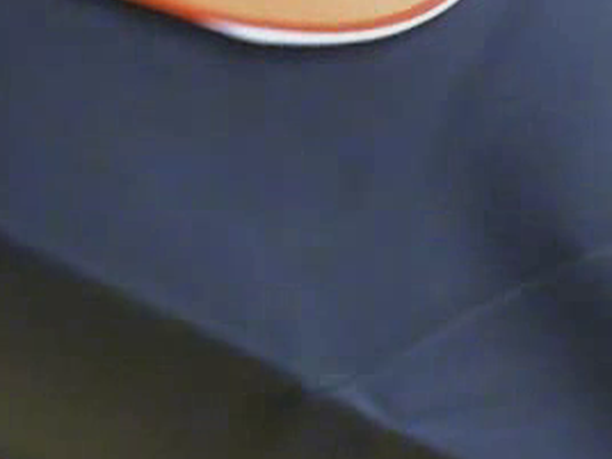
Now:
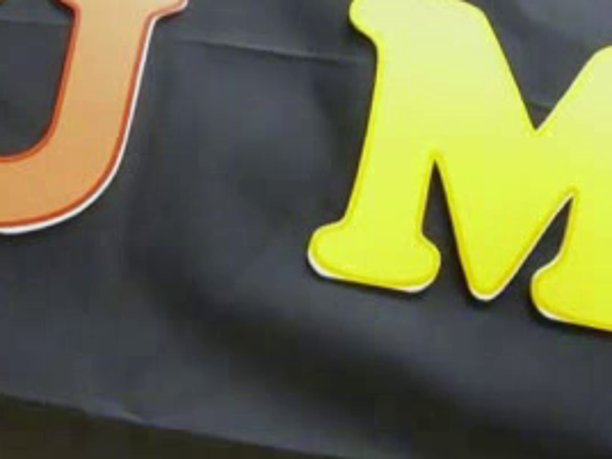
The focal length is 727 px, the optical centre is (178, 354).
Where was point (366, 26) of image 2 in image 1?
out of view
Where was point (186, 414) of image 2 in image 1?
[453, 427]
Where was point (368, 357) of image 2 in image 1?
out of view
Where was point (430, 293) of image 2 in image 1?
out of view
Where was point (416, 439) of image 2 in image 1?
out of view
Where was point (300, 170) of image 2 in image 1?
out of view
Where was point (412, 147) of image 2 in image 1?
out of view
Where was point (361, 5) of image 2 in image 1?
out of view
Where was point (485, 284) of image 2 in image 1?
out of view
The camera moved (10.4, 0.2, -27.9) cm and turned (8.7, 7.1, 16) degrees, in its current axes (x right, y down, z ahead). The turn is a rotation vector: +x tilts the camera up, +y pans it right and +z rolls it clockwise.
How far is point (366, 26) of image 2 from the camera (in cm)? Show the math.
In image 1: out of view, so can't triangulate
Depth ≈ 56.7 cm
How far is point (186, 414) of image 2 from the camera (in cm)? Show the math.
In image 1: (453, 427)
Lens distortion: too large to triangulate
Depth ≈ 64.2 cm
